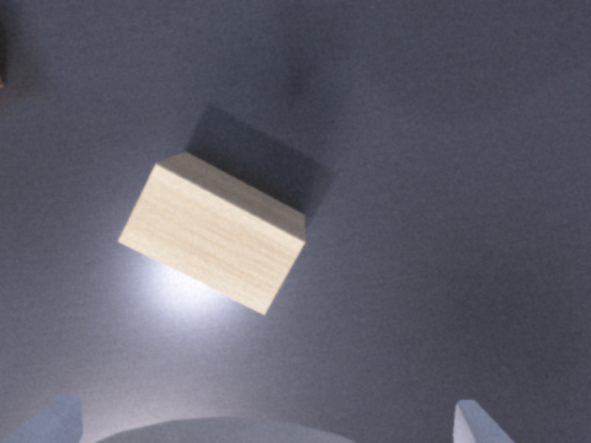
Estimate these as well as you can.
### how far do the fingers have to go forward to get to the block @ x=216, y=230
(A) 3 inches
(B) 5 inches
B

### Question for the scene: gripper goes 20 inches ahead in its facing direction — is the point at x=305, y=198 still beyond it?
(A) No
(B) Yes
A

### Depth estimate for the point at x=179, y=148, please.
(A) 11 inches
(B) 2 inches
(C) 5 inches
A

